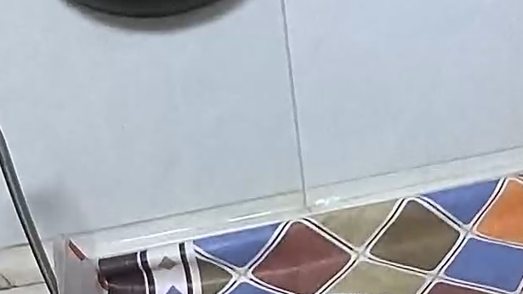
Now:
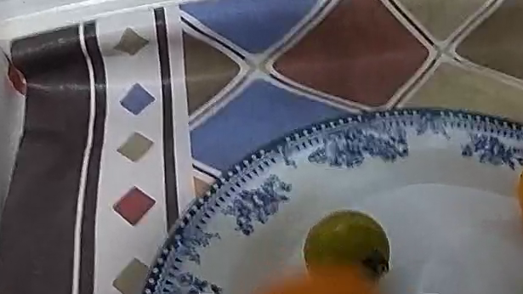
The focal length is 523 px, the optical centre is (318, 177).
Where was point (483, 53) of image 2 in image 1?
[389, 251]
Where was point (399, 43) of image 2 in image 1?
[329, 253]
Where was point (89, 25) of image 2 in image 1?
[143, 252]
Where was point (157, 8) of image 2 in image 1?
[181, 242]
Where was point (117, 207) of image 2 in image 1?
out of view
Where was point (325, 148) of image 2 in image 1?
out of view
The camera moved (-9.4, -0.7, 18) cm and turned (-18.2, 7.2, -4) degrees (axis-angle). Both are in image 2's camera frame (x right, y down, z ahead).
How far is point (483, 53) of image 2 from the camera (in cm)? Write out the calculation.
Same point in image 1: (389, 251)
Lens distortion: too large to triangulate
Estimated depth ~ 30.0 cm
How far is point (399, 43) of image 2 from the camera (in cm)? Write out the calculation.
Same point in image 1: (329, 253)
Lens distortion: small
Corrected for the turn = (329, 253) rotated by (18.2, -7.2, 4) degrees = (263, 84)
Disparity in x = 263 - 399 = -136 px
Pixels from centre = 263 - 318 = -55 px
Depth = (focal length * move right - pixels from centre * move ahead) / disparity = (523 * (-9.4) - (-55) * 18) / (-136) = (-4916.2 - (-990)) / (-136) = -3926.2 / (-136) = 28.9 cm
